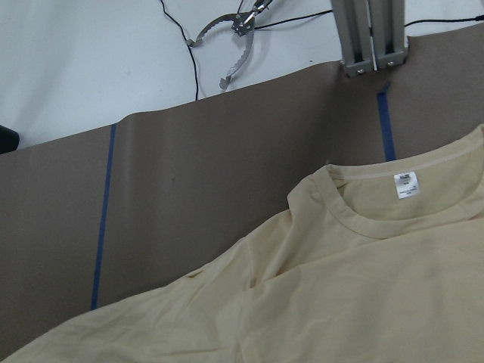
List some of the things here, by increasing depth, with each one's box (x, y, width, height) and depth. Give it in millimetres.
beige shirt: [5, 125, 479, 238]; 344 mm
black plastic object: [0, 126, 20, 28]; 812 mm

